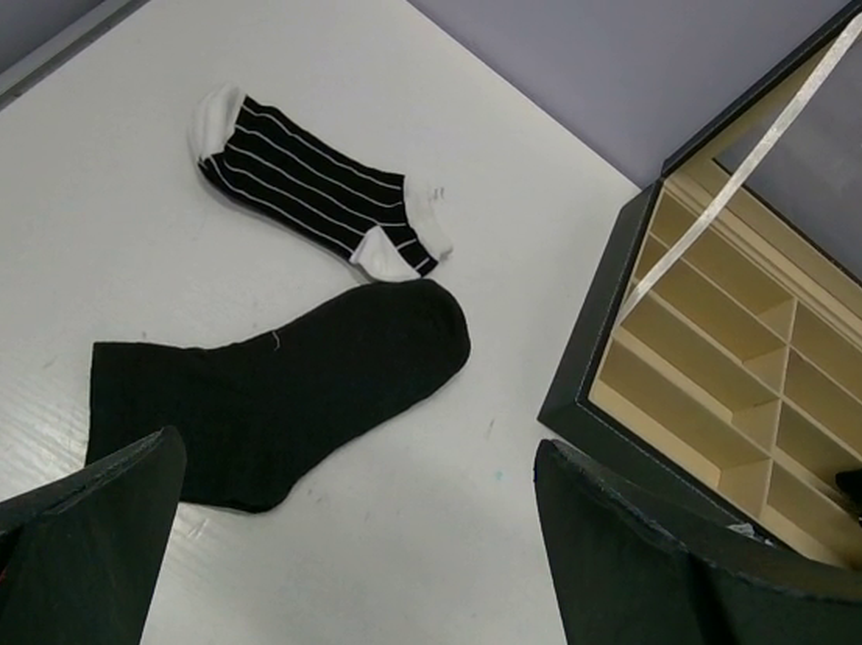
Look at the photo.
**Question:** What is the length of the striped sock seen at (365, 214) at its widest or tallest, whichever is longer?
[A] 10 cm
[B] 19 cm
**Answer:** B

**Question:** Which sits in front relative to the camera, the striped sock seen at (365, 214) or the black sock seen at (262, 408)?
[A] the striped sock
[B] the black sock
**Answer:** B

